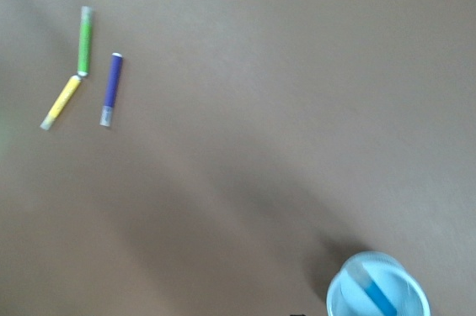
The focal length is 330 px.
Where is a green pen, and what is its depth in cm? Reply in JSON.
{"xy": [87, 19], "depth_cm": 62.1}
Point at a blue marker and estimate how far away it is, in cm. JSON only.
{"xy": [114, 72], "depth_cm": 58.4}
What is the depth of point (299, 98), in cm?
44.8
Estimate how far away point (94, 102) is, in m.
0.617
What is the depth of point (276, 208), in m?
0.457
